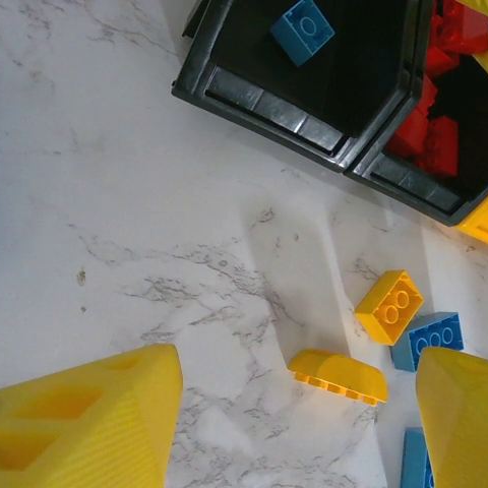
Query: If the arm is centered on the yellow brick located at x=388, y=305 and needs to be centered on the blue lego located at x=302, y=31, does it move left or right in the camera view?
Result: Left.
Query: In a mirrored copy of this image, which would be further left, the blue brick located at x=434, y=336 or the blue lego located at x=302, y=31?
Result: The blue brick.
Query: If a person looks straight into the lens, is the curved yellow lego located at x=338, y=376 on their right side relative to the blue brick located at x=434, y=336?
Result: Yes.
